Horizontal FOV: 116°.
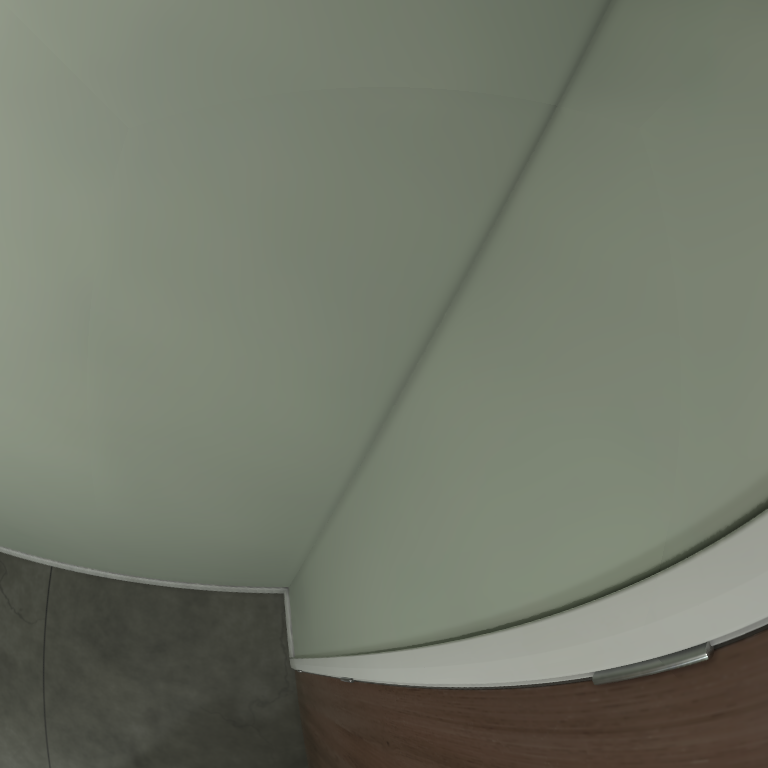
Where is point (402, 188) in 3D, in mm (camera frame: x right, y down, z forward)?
(18, -185, 326)

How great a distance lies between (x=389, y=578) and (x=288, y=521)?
0.454 m

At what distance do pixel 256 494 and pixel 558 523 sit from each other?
0.663m

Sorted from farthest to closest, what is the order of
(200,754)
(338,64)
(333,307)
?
(200,754), (333,307), (338,64)

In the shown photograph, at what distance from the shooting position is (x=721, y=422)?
0.143 meters

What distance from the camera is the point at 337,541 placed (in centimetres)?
81.8

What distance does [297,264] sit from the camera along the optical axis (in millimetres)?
373

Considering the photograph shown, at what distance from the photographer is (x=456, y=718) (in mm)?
303

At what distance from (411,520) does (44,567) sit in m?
1.994

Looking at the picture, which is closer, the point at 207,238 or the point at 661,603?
the point at 661,603

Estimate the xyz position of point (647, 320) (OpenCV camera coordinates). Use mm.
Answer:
(166, -40, 196)

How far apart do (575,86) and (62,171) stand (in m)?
0.490

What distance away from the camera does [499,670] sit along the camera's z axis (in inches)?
9.89

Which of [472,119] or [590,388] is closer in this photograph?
[590,388]

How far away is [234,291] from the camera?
383mm

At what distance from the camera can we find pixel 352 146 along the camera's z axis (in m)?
0.287

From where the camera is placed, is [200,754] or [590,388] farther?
[200,754]

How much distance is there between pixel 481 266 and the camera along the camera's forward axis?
0.387m

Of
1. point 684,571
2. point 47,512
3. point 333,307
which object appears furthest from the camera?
point 47,512

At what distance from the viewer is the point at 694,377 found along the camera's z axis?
16.2cm

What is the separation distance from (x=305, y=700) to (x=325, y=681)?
1.666 ft

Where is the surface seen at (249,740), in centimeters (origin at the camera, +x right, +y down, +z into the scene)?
(-59.5, 157.6, 106.3)

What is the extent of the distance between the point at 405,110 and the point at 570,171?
0.151m
